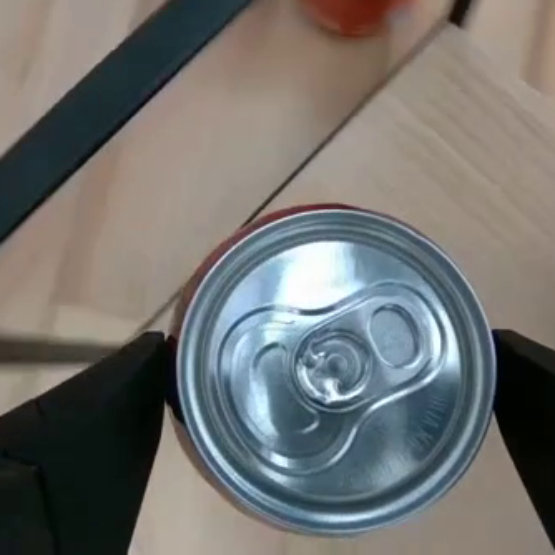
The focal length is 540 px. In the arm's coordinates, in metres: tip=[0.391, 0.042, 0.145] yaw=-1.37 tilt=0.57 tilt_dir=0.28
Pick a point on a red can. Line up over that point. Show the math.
Red can: at (333, 364)
Going straight down, the gripper lands at: (335, 349)
Error right in the image ≈ -0.002 m
Error up in the image ≈ -0.004 m
Image right, in the arm's axes = (cos(yaw), sin(yaw)) = (cos(-1.37), sin(-1.37)) = (0.199, -0.980)
Image up, in the arm's axes = (-sin(yaw), cos(yaw)) = (0.980, 0.199)
Move = error right × image right + error up × image up = -0.002 × (0.199, -0.980) + (-0.004) × (0.980, 0.199) = (-0.004, 0.001) m
New position = tip + move = (0.391, 0.042) + (-0.004, 0.001) = (0.387, 0.043) m
Length of the move = √((-0.004)² + 0.001²) = 0.004 m
Lined up before the move (within 0.02 m)? 0.004 < 0.02, so yes
